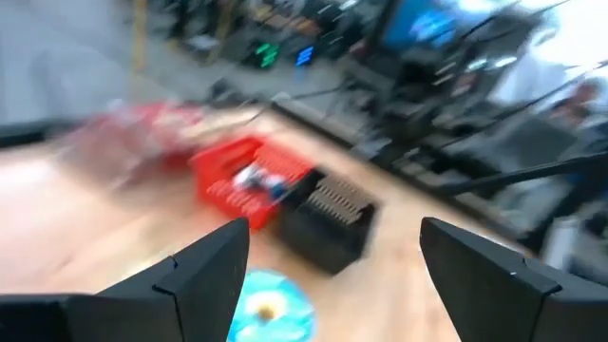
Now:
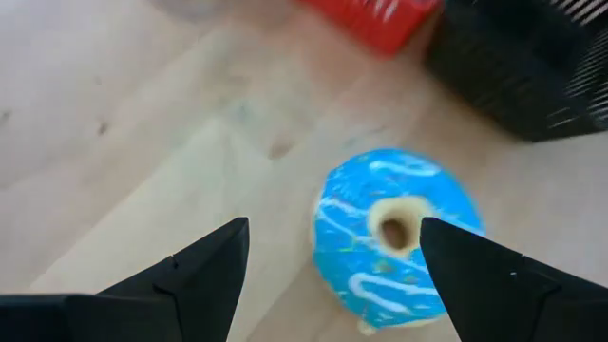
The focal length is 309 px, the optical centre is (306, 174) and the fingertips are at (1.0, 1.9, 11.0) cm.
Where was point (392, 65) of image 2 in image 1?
[257, 237]
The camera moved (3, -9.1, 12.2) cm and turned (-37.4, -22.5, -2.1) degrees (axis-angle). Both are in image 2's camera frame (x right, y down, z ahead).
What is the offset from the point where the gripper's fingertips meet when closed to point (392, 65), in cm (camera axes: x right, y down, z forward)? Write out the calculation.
Match in image 1: (257, 237)
Lens distortion: small
With the camera's turn undone = (257, 237) rotated by (37.4, 22.5, 2.1) degrees = (388, 21)
Disparity in y = 21 - 65 = -44 px
Pixels from centre = 21 - 174 = -153 px
Depth = (focal length × move down - pixels from centre × move ahead) / disparity = (309 × (-9.1) - (-153) × 12.2) / (-44) = (-2811.9 - (-1866.6)) / (-44) = -945.3 / (-44) = 21.5 cm
Right of the camera = (x - centre x) × depth / focal length = (392 - 306) × 21.5 / 309 = 6.0 cm
Down from the camera = (y - centre y) × depth / focal length = (65 - 174) × 21.5 / 309 = -7.6 cm
Offset = (right, down, depth) - fingertips = (6.0, -7.6, 21.5) - (1.0, 1.9, 11.0) = (5.0, -9.5, 10.5) cm
Between the fingers? no
